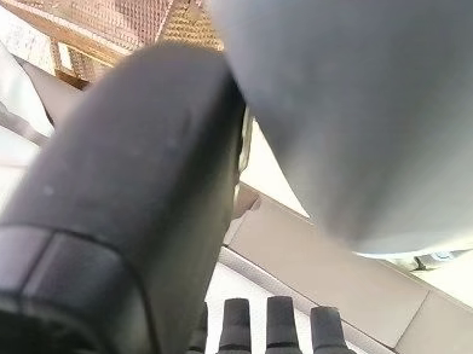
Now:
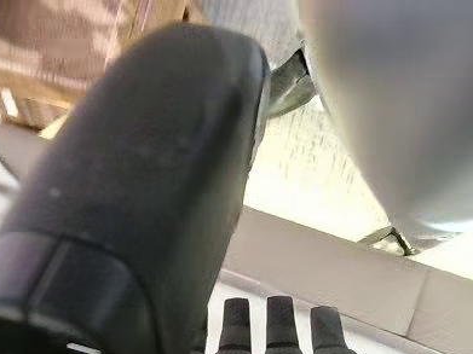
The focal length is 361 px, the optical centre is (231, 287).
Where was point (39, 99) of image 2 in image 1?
[92, 57]
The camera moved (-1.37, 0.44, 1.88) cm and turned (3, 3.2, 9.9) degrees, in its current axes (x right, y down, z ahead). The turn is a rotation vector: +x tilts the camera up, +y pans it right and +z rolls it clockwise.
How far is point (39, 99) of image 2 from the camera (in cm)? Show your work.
Match in image 1: (92, 57)
Lens distortion: small
With the camera's turn undone = (92, 57) rotated by (-3, -3.2, -9.9) degrees = (37, 106)
Shift in y = 106 - 99 = 7 px, too small to triangulate
Depth by eye ≈ 65.6 cm
